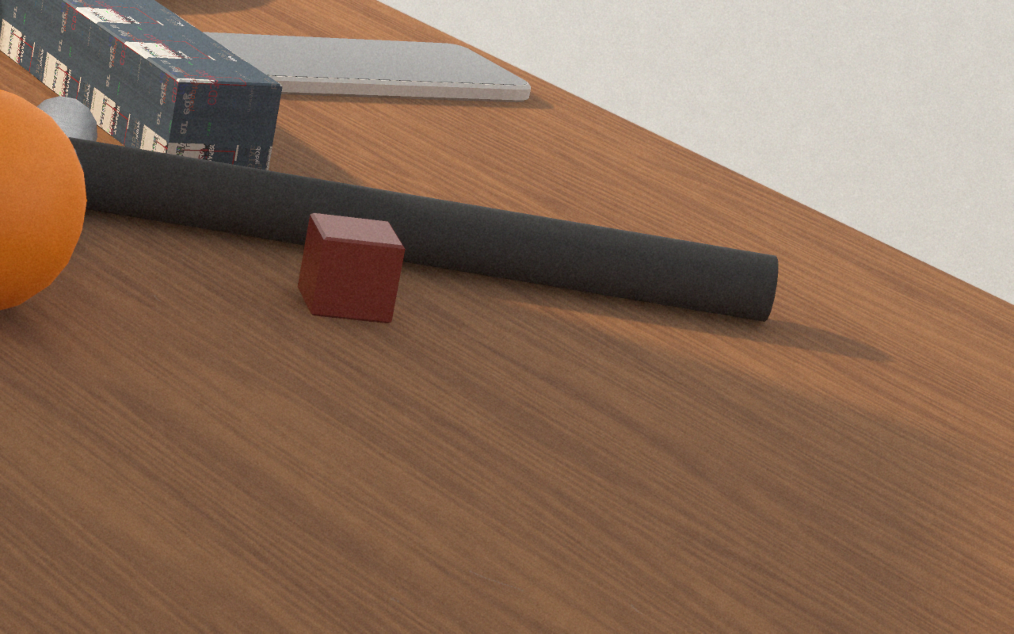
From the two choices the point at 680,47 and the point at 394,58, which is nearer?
the point at 394,58

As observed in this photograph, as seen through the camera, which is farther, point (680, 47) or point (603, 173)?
point (680, 47)

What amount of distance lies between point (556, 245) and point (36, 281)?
0.748 ft

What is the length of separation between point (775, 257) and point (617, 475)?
0.21 metres

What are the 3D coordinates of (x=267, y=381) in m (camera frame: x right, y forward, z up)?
(-0.077, 1.049, -0.021)

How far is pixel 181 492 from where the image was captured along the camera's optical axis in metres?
0.94

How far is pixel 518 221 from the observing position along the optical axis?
1.20 meters

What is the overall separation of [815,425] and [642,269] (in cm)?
11.6

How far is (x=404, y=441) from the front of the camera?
1019mm

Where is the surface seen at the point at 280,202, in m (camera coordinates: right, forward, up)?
(-0.082, 1.184, 0.042)

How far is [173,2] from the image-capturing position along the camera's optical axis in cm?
154.0

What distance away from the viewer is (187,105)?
1.25 m

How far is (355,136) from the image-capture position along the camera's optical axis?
136.6 cm

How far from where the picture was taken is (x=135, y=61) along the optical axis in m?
1.27

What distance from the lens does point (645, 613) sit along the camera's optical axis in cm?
92.1

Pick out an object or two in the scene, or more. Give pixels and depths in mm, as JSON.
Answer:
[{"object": "phone", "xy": [375, 68], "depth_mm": 1453}, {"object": "hammer", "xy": [419, 227], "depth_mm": 1189}]

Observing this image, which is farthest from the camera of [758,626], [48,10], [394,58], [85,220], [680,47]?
[680,47]

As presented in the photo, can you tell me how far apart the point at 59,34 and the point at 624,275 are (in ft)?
0.94
